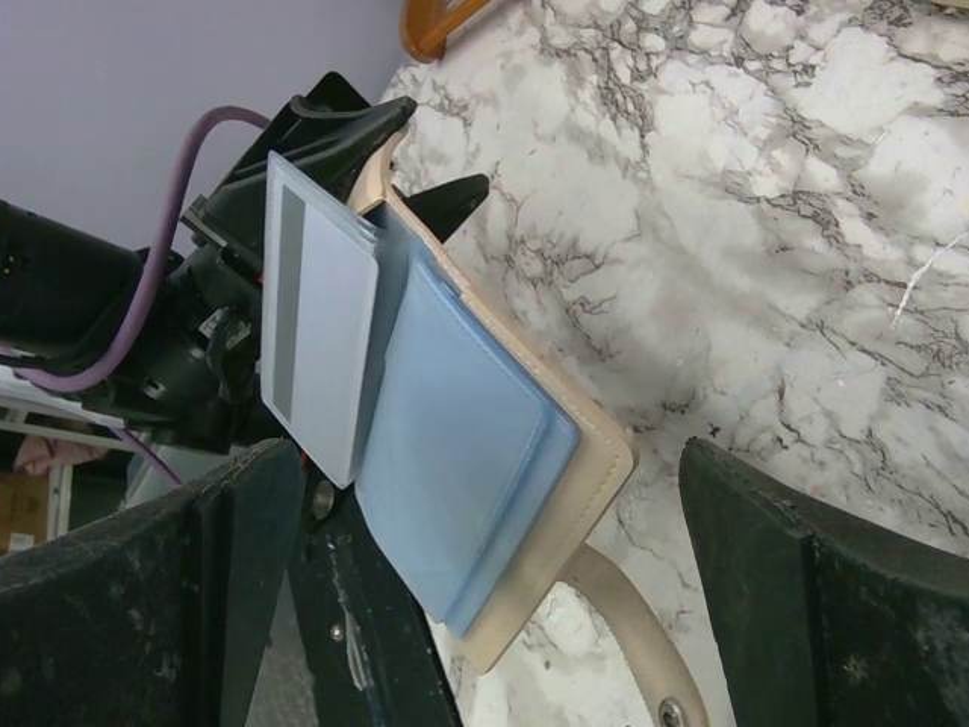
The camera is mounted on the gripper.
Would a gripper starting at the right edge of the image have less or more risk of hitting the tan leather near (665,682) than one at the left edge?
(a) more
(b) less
(a) more
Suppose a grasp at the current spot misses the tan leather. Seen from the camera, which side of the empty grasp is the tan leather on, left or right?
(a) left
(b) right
(b) right
